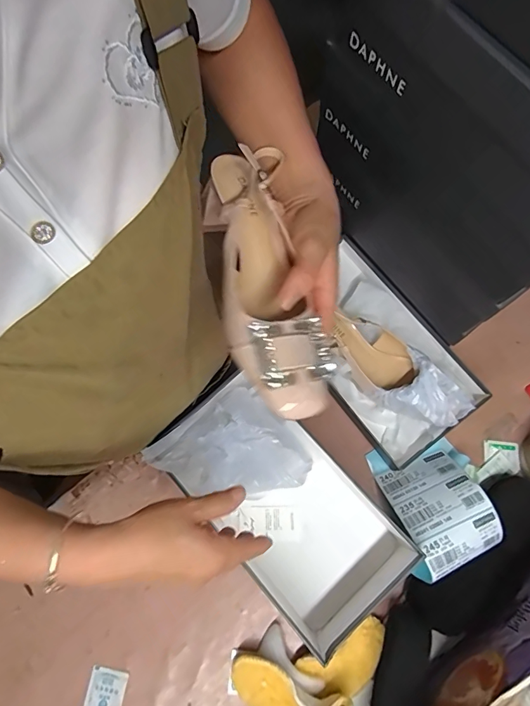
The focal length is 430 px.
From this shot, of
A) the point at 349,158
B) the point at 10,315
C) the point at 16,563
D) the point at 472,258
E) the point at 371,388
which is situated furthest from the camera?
the point at 371,388

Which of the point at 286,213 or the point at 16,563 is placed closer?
the point at 16,563

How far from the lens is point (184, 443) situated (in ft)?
1.60

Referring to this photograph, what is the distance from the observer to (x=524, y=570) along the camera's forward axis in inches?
19.93

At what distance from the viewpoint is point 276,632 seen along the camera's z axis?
1.687ft

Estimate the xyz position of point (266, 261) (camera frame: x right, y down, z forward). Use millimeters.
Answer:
(1, -80, 372)

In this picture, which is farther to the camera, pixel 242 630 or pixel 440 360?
pixel 440 360

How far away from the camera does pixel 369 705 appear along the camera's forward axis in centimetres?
48.5

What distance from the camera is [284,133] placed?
366 mm

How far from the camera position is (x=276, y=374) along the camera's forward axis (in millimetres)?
301

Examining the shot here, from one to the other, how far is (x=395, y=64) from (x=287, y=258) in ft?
0.59

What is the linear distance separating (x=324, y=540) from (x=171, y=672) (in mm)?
237

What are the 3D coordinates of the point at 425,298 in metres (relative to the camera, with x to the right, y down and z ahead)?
(0.205, -0.070, 0.543)

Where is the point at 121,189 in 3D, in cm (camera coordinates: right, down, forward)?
(-8.0, -9.1, 23.8)

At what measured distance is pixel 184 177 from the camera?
0.27 meters

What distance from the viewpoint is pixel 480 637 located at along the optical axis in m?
0.47

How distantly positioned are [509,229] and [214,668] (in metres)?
0.57

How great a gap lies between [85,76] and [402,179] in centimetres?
32.5

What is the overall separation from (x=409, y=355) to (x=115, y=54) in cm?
47.0

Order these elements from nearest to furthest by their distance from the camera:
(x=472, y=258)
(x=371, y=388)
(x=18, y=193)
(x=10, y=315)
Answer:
(x=18, y=193), (x=10, y=315), (x=472, y=258), (x=371, y=388)

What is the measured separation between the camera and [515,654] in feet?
1.37

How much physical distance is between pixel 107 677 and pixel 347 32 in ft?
2.40

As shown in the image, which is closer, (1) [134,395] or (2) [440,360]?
(1) [134,395]
